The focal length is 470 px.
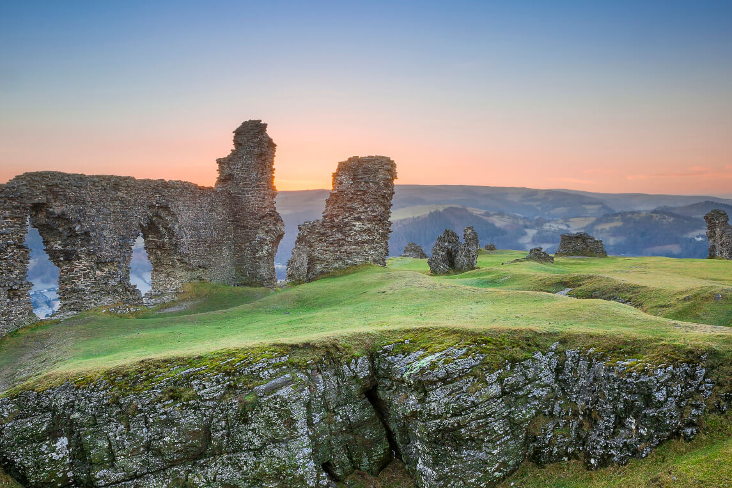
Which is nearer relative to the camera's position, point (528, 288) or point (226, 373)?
point (226, 373)

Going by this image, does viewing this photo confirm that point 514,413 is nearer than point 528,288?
Yes

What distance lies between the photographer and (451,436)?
10.9 m

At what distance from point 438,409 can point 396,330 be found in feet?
8.86

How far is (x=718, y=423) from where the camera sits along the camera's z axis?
372 inches

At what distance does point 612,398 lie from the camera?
34.6ft

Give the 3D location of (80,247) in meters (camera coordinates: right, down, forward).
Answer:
(-14.95, 0.22, 24.07)

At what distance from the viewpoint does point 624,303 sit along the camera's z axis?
2014 cm

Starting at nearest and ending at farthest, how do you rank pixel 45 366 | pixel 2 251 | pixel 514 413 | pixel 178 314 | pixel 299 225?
pixel 514 413, pixel 45 366, pixel 2 251, pixel 178 314, pixel 299 225

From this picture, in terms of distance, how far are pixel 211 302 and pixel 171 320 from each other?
24.9ft

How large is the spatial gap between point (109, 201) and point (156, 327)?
9102mm

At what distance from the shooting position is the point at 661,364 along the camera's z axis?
10.3 m

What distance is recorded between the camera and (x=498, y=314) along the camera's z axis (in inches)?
587

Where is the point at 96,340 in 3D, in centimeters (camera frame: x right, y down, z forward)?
(-1082, 388, 1845)

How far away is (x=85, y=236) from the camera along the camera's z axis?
24214 millimetres

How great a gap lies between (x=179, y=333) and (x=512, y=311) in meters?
12.5

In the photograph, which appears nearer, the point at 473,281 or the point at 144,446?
the point at 144,446

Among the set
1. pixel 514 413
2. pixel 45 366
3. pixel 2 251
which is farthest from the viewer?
pixel 2 251

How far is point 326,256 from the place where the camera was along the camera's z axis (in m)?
31.7

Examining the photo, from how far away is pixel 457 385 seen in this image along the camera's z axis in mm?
11086

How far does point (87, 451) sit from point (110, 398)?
138cm

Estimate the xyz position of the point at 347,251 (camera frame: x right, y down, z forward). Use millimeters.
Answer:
(-1284, 502, 31625)

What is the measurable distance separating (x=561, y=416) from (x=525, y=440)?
41.8 inches
